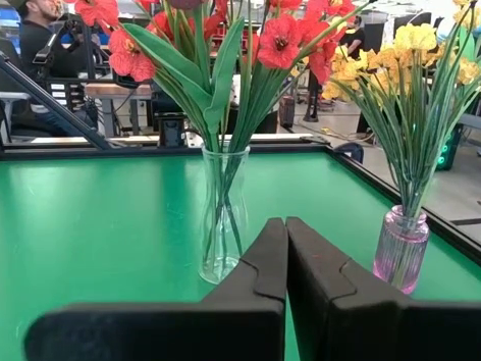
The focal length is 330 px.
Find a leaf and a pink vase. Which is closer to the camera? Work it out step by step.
Leaf: pixel (226, 55), depth ≈ 22.8 cm
Pink vase: pixel (406, 233), depth ≈ 33.2 cm
Comparison: 22.8 < 33.2
Answer: leaf
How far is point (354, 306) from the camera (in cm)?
5.5
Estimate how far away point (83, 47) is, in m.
2.014
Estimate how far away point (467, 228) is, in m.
2.153
